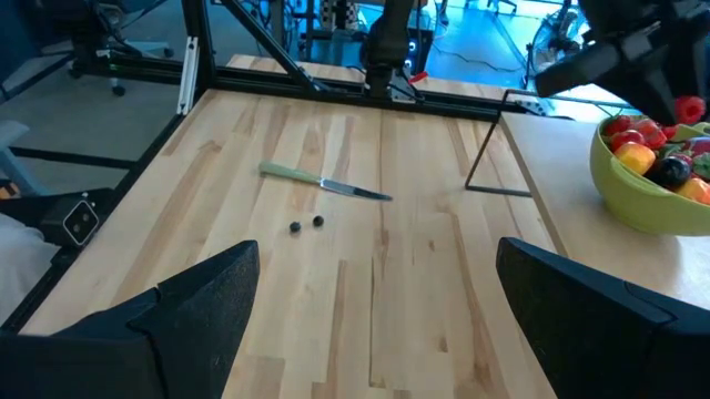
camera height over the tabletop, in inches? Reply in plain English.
It's 15.2 inches up.
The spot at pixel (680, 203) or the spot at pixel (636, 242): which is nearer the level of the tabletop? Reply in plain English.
The spot at pixel (636, 242) is lower.
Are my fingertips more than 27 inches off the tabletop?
no
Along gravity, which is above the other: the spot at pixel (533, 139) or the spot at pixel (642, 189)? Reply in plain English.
The spot at pixel (642, 189) is higher.
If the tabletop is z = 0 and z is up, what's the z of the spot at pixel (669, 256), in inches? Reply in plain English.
It's 5.8 inches up.
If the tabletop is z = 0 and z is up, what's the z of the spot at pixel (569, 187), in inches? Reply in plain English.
It's 5.8 inches up.
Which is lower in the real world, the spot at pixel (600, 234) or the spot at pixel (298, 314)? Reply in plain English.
It's the spot at pixel (298, 314).
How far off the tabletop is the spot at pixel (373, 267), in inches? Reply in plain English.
It's 0.0 inches up.
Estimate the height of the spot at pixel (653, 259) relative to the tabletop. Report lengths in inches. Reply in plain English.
It's 5.8 inches up.
